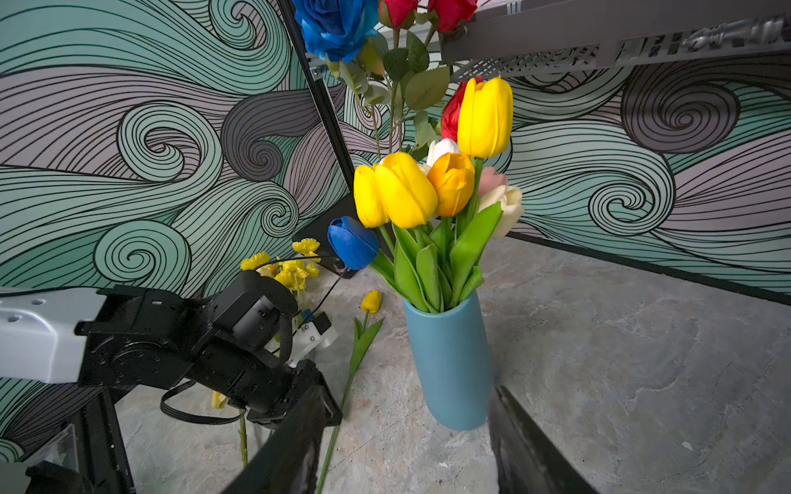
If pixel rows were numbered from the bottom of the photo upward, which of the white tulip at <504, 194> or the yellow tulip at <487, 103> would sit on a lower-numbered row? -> The white tulip.
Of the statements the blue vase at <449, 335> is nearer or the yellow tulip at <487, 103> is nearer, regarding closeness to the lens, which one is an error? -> The blue vase is nearer.
